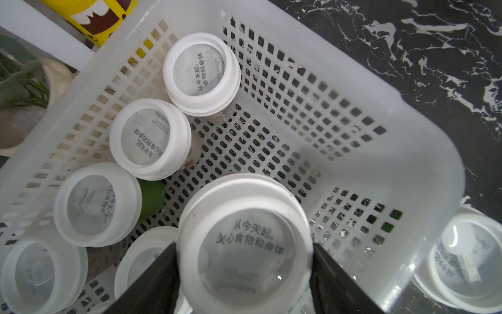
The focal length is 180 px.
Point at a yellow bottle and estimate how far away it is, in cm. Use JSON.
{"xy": [94, 16], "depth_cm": 17.1}
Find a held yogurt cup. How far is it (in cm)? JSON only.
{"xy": [245, 245], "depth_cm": 8.7}
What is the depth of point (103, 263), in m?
0.184
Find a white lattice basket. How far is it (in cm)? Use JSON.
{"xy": [353, 122], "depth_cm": 14.1}
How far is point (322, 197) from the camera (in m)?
0.206
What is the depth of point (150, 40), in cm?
15.7
